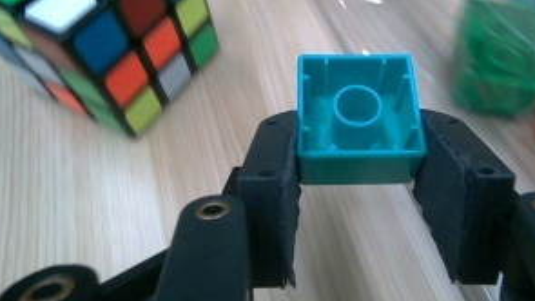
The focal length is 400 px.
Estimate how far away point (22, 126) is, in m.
0.155
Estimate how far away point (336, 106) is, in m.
0.093
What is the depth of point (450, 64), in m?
0.181
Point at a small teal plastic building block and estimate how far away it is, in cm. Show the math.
Location: (359, 127)
Edge pixels: (361, 57), (361, 182)
Span in the image = 182 − 57 = 125 px
True span ≈ 3.0 cm
Distance from the camera = focal length × true span / span in the image = 400 × 3.0 / 125 = 9.6 cm
